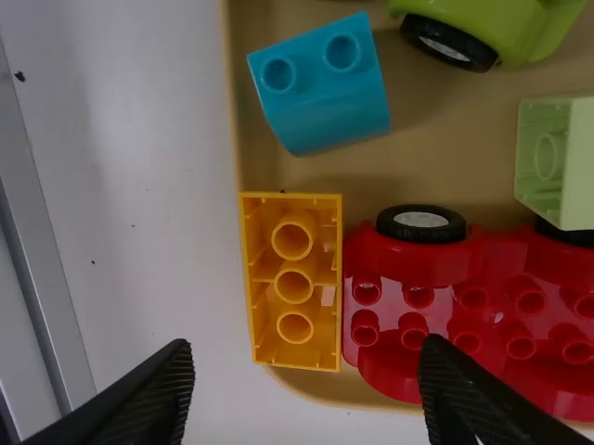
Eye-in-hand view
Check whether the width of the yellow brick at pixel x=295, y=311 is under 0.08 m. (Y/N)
Y
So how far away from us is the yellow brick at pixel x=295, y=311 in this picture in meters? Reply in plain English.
Judging by eye, the yellow brick at pixel x=295, y=311 is 0.123 m from the camera.
